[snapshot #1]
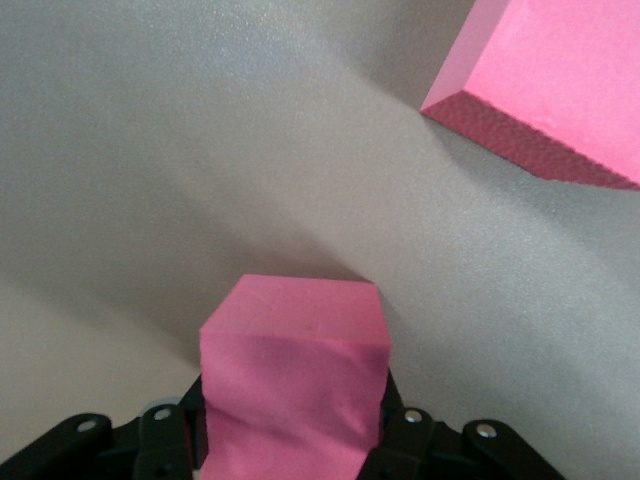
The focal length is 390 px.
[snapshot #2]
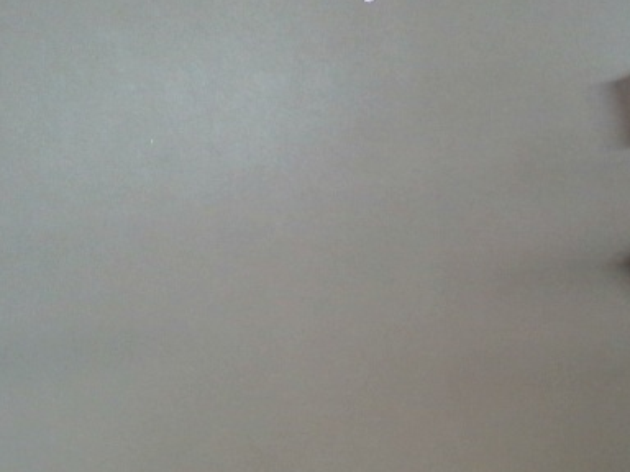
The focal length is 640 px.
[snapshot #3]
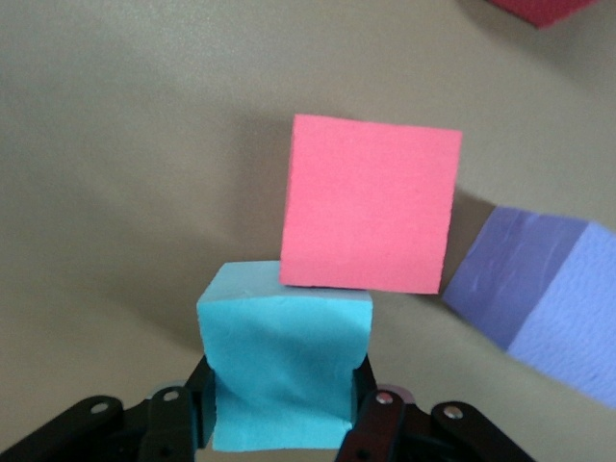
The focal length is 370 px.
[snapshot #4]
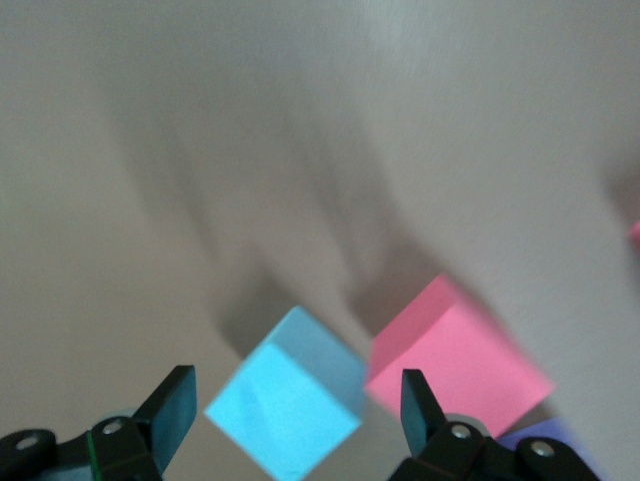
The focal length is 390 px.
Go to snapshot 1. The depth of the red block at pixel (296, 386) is 12.0 centimetres.
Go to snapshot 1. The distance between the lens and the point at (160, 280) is 17.7 centimetres.
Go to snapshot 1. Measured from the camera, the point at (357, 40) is 15.1 centimetres away.
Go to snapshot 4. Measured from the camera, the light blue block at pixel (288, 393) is 19.5 centimetres away.
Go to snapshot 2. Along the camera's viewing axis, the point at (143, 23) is 59.3 centimetres out.
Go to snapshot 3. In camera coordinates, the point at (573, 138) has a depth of 19.2 centimetres.
